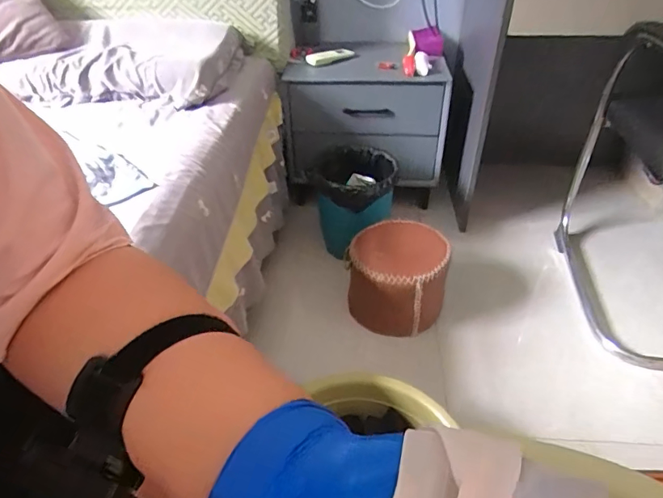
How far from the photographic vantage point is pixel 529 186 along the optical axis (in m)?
1.55

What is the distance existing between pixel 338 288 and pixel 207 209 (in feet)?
1.90

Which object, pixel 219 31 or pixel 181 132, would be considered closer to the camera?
pixel 181 132

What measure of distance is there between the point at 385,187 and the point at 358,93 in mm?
276

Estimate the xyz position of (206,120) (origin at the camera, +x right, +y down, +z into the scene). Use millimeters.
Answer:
(-266, -273, 1014)

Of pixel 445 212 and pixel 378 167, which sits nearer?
pixel 378 167

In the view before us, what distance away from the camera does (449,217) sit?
148.8cm

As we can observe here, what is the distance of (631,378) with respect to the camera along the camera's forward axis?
1.08 m

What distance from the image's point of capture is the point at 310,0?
4.160 ft

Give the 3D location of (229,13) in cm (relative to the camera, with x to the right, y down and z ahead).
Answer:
(-25.6, -58.9, 119.2)

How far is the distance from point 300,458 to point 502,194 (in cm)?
151.1

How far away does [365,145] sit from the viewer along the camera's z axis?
1.29 metres

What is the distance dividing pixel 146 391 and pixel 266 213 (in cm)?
97.8

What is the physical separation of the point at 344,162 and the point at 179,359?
1.11 m

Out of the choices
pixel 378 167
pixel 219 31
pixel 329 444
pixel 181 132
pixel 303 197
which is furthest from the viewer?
pixel 303 197

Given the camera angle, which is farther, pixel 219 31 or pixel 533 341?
pixel 533 341

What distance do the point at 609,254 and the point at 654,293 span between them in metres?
0.15

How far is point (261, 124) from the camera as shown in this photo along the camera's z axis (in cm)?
114.1

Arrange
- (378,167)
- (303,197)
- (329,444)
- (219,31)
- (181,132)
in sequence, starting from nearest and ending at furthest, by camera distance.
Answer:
(329,444), (181,132), (219,31), (378,167), (303,197)

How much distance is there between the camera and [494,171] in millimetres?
1577

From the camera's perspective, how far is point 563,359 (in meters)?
1.20

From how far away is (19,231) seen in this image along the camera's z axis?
0.26m

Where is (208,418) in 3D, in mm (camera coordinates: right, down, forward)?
(-61, 84, 236)
